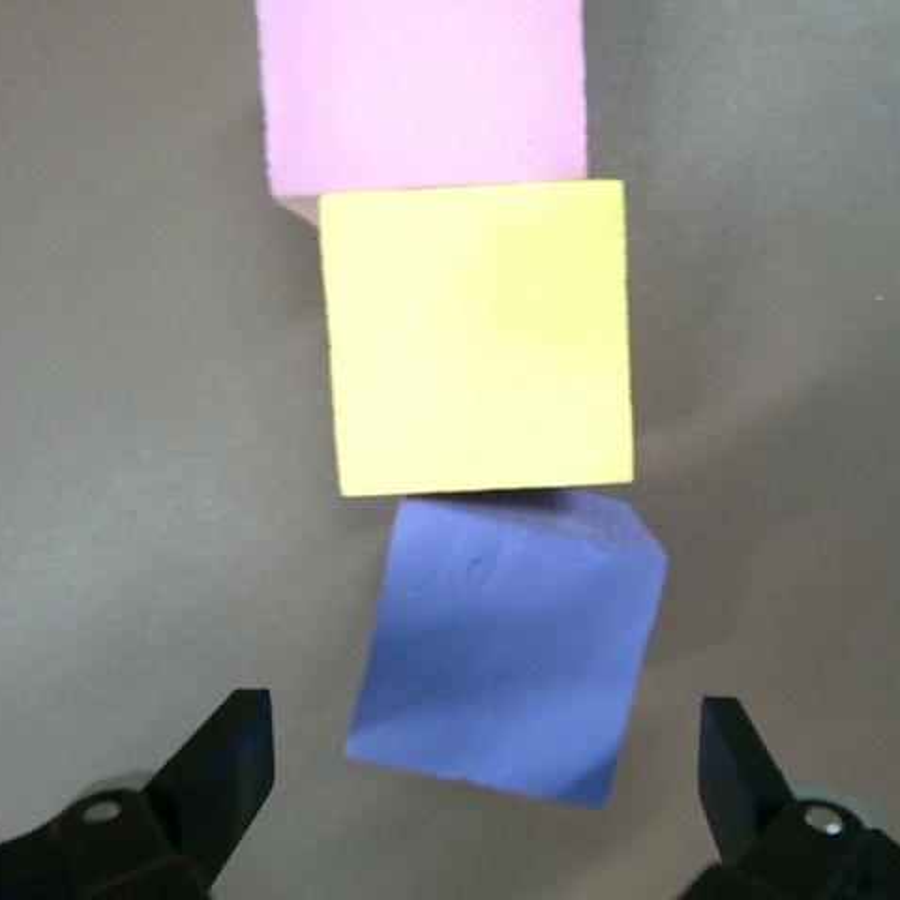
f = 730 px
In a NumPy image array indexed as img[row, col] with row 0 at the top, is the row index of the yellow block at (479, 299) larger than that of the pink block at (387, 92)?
Yes.
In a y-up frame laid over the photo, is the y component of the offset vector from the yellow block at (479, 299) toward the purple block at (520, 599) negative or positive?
Negative.
